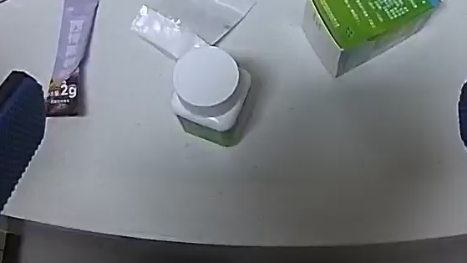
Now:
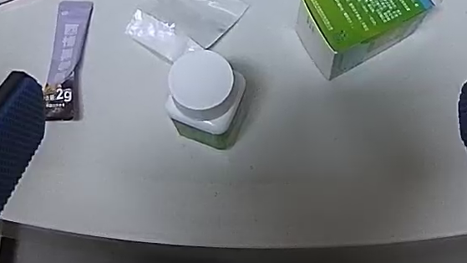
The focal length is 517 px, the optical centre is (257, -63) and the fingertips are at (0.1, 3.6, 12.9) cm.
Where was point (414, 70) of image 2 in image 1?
[419, 68]
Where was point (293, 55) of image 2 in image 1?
[299, 52]
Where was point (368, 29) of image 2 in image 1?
[374, 26]
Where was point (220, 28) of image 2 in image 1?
[226, 25]
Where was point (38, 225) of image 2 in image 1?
[43, 222]
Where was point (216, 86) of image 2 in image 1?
[222, 83]
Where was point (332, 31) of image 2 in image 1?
[338, 28]
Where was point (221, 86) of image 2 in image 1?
[226, 82]
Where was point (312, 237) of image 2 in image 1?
[316, 236]
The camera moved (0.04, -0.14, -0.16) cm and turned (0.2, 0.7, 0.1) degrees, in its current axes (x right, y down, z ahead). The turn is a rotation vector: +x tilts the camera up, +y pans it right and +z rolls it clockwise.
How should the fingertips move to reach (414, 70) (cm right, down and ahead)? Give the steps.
In image 1: (419, 68)
Lens distortion: too large to triangulate
Depth by eye ≈ 34.3 cm
Right of the camera ≈ 11.1 cm
Down from the camera ≈ 9.4 cm
From the fingertips = (right, down, depth) − fingertips = (11.1, 9.4, 34.3) − (0.1, 3.6, 12.9) = (11.0, 5.8, 21.4) cm
Would the fingertips close on that exact spot? no
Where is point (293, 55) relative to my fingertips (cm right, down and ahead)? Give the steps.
In image 1: (299, 52)
Lens distortion: small
Without the rotation = (299, 52) rotated by (-0.2, -0.7, -0.1) degrees = (293, 54)
Shift in y = 54 − 55 = -1 px, too small to triangulate
Depth by eye ≈ 35.4 cm
Right of the camera ≈ 2.5 cm
Down from the camera ≈ 8.3 cm
From the fingertips = (right, down, depth) − fingertips = (2.5, 8.3, 35.4) − (0.1, 3.6, 12.9) = (2.4, 4.7, 22.5) cm
Would the fingertips close on that exact spot? no
